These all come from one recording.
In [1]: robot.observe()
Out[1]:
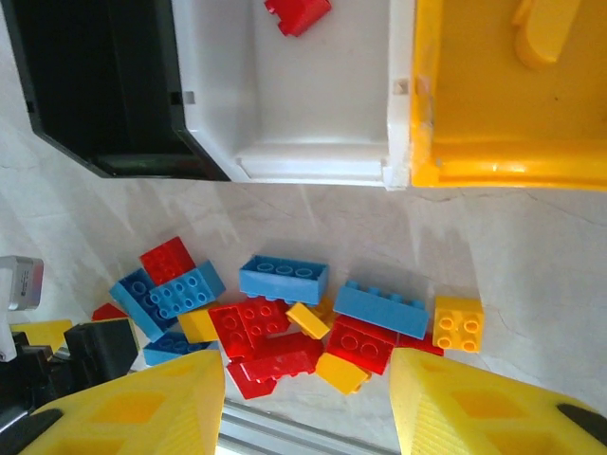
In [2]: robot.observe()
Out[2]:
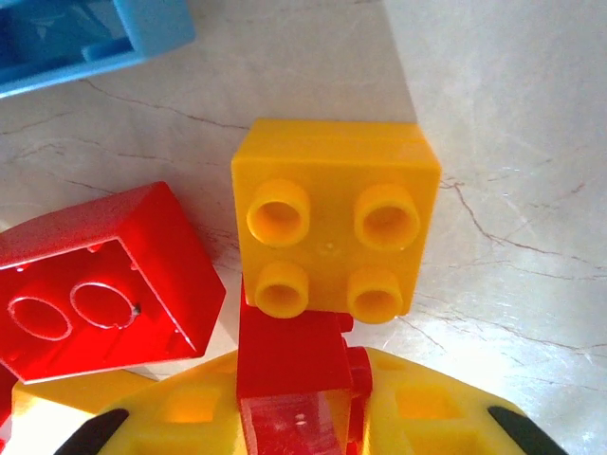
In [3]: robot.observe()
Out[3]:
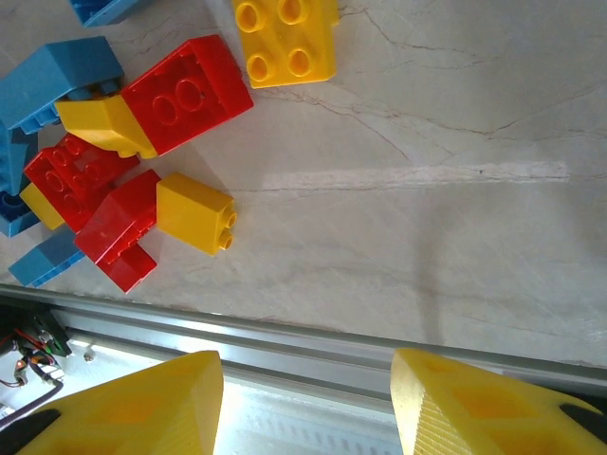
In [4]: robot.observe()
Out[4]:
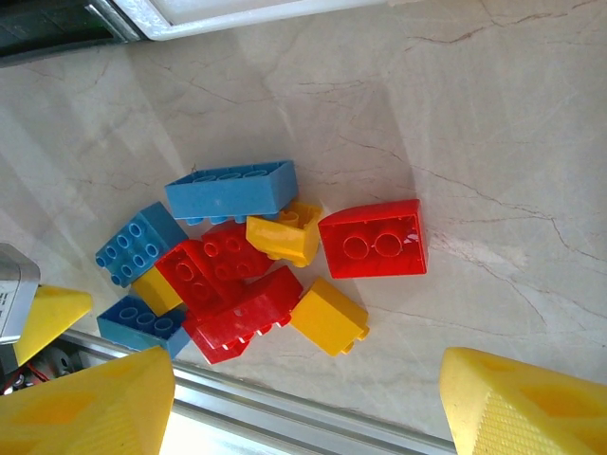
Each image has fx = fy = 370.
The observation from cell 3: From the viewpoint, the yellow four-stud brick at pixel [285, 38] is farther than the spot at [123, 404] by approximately 5.5 cm.
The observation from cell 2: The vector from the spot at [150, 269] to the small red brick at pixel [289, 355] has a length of 2.9 cm.
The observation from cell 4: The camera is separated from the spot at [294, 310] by 22.5 cm.
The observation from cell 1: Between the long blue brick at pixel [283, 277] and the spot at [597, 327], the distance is 21.5 cm.
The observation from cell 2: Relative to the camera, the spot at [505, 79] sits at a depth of 6.4 cm.
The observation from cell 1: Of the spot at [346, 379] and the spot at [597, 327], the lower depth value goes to the spot at [597, 327].
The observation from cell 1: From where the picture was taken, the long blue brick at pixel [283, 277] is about 27.5 cm away.
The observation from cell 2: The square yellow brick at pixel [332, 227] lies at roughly 6.0 cm from the camera.
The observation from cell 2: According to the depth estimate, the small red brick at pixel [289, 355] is 6.9 cm from the camera.
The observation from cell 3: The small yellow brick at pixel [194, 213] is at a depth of 19.4 cm.
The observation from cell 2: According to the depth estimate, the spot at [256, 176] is 5.7 cm from the camera.
